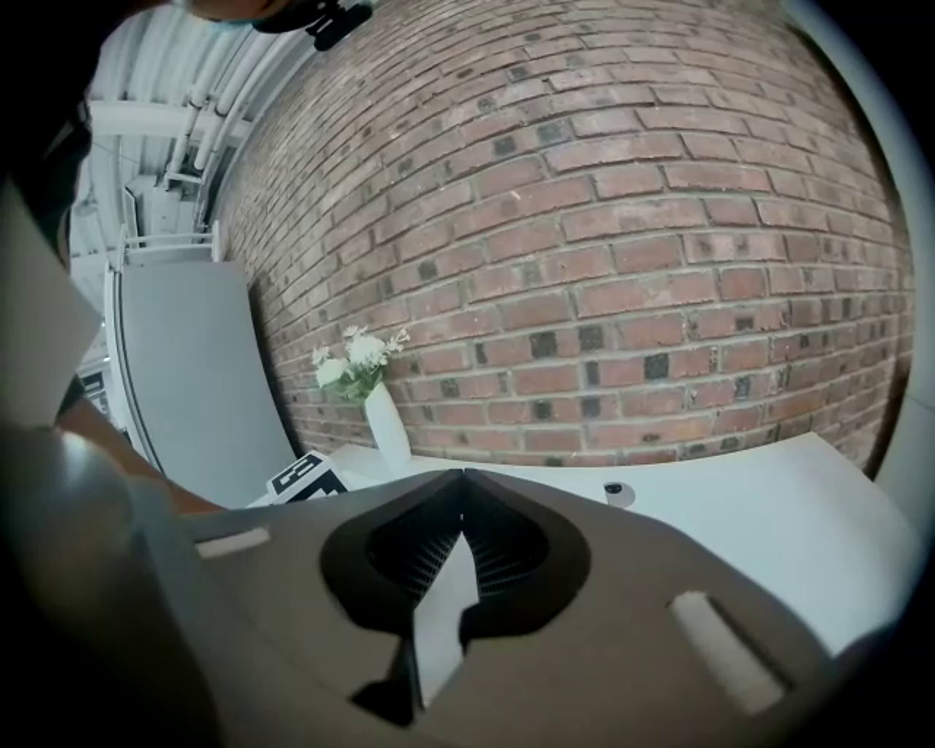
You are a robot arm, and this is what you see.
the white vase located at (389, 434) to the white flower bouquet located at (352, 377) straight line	16.4 centimeters
